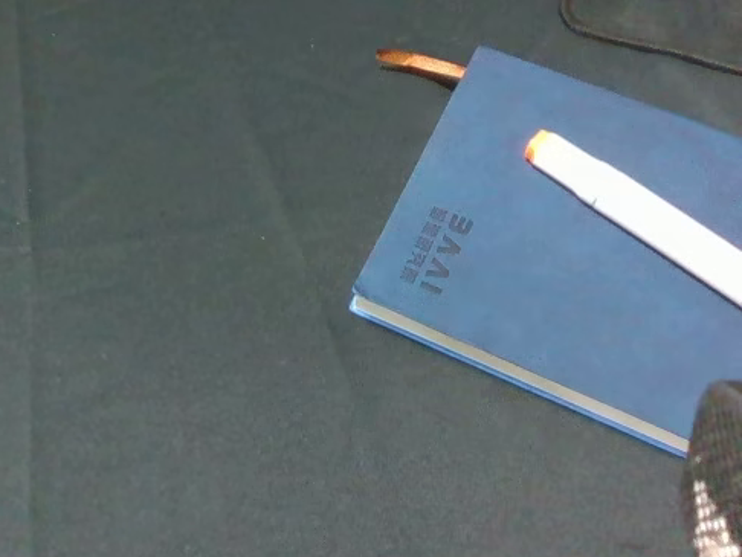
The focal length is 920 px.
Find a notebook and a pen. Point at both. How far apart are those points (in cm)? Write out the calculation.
Notebook: pixel (492, 269), depth ≈ 38.2 cm
Pen: pixel (605, 186), depth ≈ 39.0 cm
Offset across the image ≈ 6.0 cm
Depth offset = 39.0 - 38.2 = 0.8 cm
Total distance = √(offset across the image² + depth offset²) = √(6.0² + 0.8²) = 6.1 cm
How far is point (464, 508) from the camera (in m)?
0.35
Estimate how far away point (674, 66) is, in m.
0.46
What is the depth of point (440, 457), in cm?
35.9
